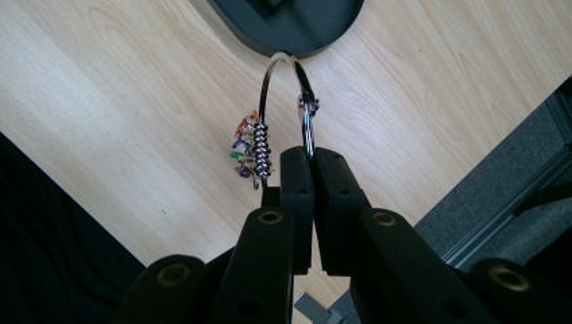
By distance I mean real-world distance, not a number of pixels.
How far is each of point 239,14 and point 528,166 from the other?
1.330 metres

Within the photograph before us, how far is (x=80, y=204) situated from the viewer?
29.2cm

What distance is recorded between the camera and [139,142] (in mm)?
296

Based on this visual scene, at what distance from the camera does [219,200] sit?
315mm

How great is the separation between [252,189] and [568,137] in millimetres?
1439

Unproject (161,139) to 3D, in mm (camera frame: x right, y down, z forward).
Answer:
(-127, -22, 299)

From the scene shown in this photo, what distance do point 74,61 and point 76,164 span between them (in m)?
0.099

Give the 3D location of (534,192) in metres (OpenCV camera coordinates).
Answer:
(0.985, 0.121, 1.149)

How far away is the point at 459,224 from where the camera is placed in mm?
1122

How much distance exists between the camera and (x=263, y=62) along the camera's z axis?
310 millimetres

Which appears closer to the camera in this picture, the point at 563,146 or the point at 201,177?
the point at 201,177

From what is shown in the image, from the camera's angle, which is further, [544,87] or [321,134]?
[544,87]

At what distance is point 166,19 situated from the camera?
0.290 m

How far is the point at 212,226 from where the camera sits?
0.316m

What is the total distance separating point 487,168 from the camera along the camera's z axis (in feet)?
3.672

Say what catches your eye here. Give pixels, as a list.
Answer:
- key ring [286, 87]

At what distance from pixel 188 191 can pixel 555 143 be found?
145.7cm

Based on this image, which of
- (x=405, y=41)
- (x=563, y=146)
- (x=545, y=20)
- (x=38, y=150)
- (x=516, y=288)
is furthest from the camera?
(x=563, y=146)
